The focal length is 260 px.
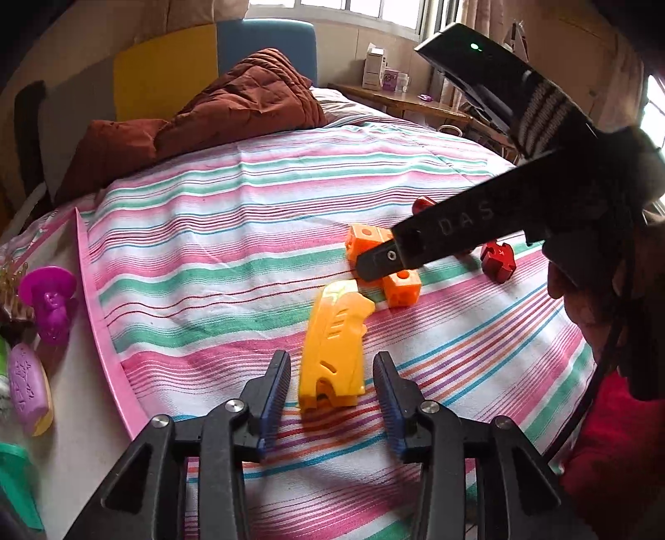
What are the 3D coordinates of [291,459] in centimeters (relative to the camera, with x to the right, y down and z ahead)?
(-1.7, 7.5, 9.4)

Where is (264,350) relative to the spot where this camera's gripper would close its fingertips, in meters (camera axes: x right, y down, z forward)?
(-0.035, -0.002, 0.000)

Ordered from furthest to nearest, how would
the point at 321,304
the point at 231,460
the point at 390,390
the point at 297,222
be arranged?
the point at 297,222, the point at 321,304, the point at 390,390, the point at 231,460

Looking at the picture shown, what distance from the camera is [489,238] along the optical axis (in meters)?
0.069

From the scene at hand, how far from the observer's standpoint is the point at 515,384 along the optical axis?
12.5cm

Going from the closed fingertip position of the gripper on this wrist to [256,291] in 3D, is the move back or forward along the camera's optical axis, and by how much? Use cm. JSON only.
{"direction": "forward", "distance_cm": 2.7}

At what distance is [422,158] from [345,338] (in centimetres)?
36.8

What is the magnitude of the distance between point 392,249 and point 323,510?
0.439 feet

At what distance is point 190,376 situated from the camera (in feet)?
0.373

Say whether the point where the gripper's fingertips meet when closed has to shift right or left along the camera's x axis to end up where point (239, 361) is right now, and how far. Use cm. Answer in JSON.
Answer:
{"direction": "left", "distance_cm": 4.7}

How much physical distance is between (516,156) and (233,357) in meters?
2.235

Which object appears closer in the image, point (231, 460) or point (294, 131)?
point (231, 460)

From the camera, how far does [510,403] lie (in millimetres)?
117

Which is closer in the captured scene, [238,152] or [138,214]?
[138,214]

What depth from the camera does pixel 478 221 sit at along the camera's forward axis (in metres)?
0.069

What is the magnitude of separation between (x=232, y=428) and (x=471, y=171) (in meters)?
0.480

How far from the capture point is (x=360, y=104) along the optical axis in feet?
1.723

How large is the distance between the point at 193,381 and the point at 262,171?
0.246m

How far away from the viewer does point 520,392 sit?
0.398 ft

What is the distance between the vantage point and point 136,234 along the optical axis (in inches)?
7.09

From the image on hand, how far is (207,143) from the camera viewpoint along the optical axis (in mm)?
310

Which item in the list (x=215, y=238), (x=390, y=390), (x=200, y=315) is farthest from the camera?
(x=215, y=238)

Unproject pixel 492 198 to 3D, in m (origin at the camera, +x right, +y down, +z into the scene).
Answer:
(0.050, -0.028, 0.063)

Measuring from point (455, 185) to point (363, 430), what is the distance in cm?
33.9

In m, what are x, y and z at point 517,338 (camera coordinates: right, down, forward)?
(0.138, 0.036, 0.149)

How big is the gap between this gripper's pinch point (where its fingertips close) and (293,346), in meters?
0.021

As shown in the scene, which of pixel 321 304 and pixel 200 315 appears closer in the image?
pixel 321 304
